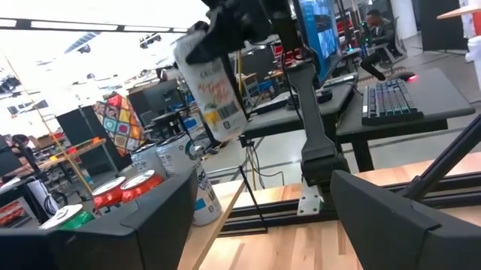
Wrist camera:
Which of the green can at pixel [72, 217] or the white can at pixel [206, 77] would a wiper moving upward from the image's bottom border reach sooner? Answer in JSON.

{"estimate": "the green can"}

A vertical line sweeps across the photo from right to left. Which does it reach last, the white can at pixel [206, 77] or the green can at pixel [72, 217]? Answer in JSON.

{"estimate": "the green can"}

Suppose a hand presses on the camera-view right side of the white can at pixel [206, 77] and shoves it sideways; will the white can at pixel [206, 77] go away from the gripper or toward the gripper? Answer in JSON.

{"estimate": "away from the gripper"}

